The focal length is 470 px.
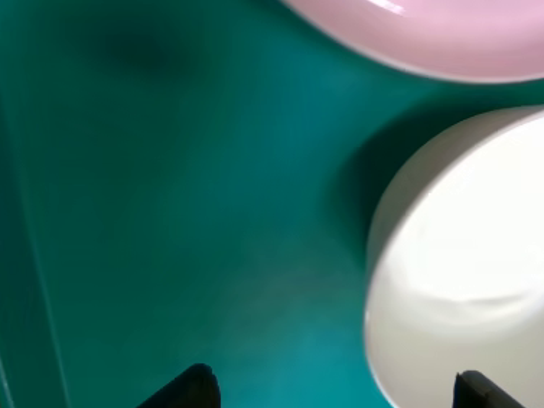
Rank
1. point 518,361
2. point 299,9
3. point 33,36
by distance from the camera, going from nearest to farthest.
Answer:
point 299,9 < point 33,36 < point 518,361

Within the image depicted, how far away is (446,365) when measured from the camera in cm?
16.7

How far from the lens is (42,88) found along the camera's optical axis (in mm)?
150

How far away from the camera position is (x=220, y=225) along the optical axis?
0.17 metres

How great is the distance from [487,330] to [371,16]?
0.416 ft

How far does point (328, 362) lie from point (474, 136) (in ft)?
0.37

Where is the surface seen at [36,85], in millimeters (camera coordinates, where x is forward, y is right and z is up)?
(149, -68, 34)

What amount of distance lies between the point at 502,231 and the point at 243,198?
0.318ft

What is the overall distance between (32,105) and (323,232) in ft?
0.33

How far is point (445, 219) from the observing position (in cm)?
16.5

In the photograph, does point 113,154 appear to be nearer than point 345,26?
No

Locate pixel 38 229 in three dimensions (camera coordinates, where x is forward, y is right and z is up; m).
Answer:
(0.167, -0.077, -0.009)

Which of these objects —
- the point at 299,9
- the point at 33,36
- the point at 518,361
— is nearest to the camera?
the point at 299,9

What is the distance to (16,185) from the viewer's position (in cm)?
16.0

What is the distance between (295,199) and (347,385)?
0.09 m

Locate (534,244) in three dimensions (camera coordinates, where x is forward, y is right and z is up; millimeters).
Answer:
(168, 101, -15)

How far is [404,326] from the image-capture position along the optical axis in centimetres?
16.9

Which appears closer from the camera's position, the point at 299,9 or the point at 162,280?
the point at 299,9

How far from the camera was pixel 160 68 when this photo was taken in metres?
0.15

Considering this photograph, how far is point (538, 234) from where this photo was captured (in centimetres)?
16.7

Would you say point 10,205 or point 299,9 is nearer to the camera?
point 299,9

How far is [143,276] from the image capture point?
0.17 meters

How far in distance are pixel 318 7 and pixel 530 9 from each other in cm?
6.6
